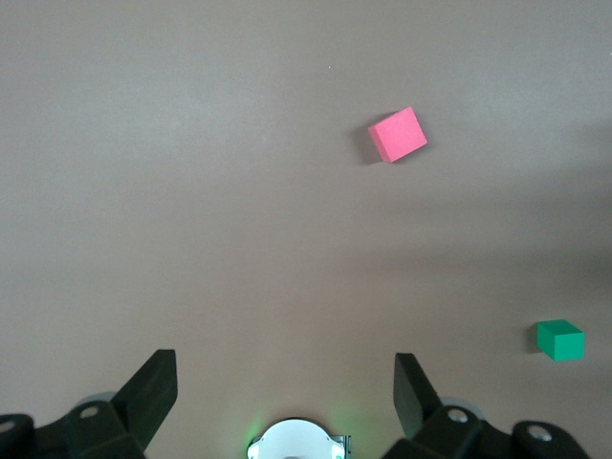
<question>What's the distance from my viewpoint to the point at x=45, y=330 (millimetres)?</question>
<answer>Around 679 millimetres.</answer>
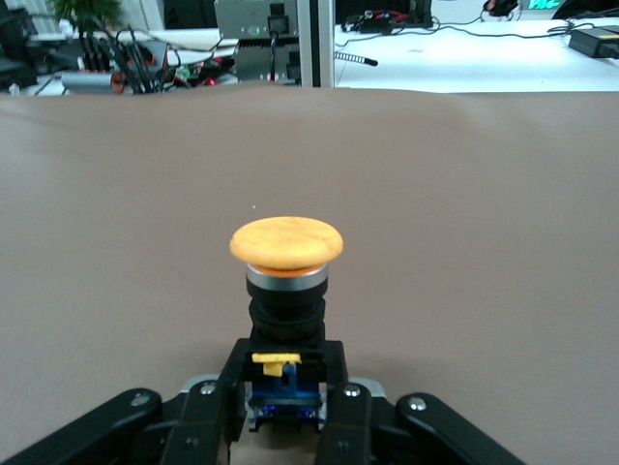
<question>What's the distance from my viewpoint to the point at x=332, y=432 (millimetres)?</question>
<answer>Around 92 millimetres.</answer>
